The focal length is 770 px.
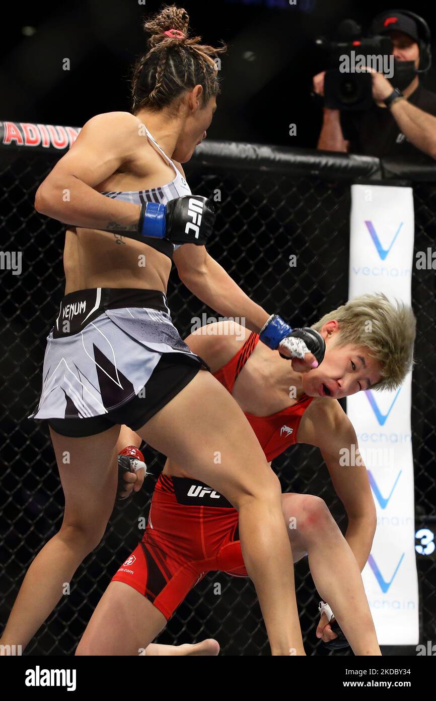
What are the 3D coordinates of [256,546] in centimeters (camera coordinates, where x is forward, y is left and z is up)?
(134, -7, -34)

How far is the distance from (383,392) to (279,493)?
124 centimetres

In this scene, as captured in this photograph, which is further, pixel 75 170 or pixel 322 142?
pixel 322 142

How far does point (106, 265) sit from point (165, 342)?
190 mm

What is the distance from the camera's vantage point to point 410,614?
250 cm

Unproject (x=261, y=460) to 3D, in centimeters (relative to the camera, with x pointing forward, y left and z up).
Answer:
(141, -8, -20)

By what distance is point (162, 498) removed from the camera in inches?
77.4

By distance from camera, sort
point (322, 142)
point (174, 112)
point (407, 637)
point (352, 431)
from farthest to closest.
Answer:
point (322, 142) → point (407, 637) → point (352, 431) → point (174, 112)

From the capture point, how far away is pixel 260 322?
5.57 ft

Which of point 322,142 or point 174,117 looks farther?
point 322,142

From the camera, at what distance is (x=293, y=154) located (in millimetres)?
2582

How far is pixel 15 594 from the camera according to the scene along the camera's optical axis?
2.91 metres

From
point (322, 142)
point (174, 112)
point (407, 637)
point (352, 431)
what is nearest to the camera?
point (174, 112)

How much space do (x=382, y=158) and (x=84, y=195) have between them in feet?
5.38

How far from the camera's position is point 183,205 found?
4.55 ft

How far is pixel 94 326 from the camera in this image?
4.76ft

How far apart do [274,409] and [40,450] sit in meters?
1.27

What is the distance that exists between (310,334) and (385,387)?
277 millimetres

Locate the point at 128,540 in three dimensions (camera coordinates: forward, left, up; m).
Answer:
(3.13, 0.36, -0.78)

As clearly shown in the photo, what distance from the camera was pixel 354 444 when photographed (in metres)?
1.87

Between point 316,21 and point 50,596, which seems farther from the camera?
point 316,21

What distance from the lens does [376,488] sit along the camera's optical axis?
252 centimetres

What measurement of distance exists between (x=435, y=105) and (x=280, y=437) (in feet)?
6.14
